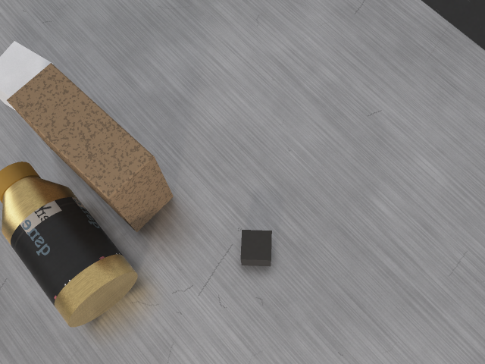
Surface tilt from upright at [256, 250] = 90 deg
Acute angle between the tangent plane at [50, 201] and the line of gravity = 60 deg
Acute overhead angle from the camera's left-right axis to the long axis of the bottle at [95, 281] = 49 deg
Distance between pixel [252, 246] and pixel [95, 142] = 12.0 cm
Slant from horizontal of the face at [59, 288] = 33 deg
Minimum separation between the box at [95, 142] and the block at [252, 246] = 5.9 cm
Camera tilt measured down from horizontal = 70 deg
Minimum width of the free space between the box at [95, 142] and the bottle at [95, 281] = 1.1 cm
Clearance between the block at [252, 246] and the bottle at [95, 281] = 6.8 cm
